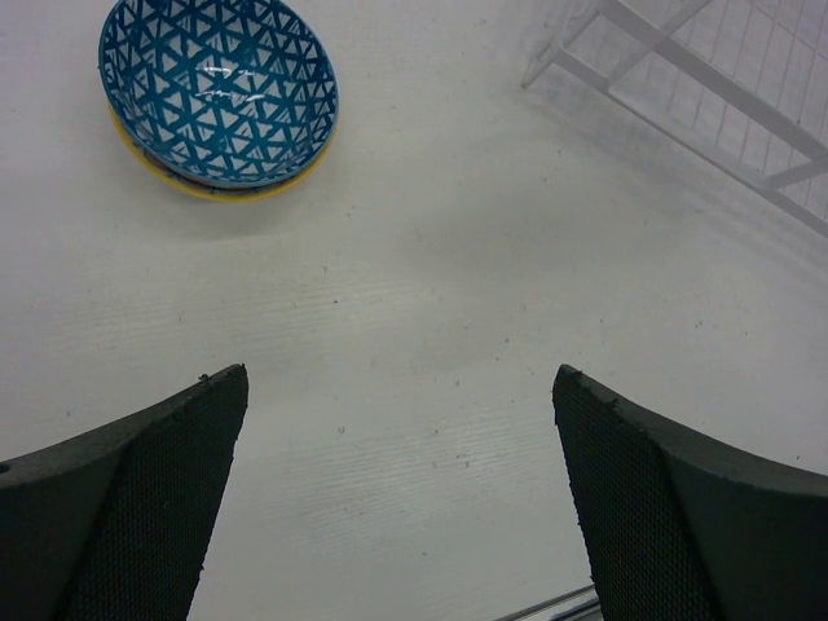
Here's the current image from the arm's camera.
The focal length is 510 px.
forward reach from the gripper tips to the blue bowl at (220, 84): 234 mm.
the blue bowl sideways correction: 116 mm left.
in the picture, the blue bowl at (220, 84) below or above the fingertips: Above.
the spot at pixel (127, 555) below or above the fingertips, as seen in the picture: Below.
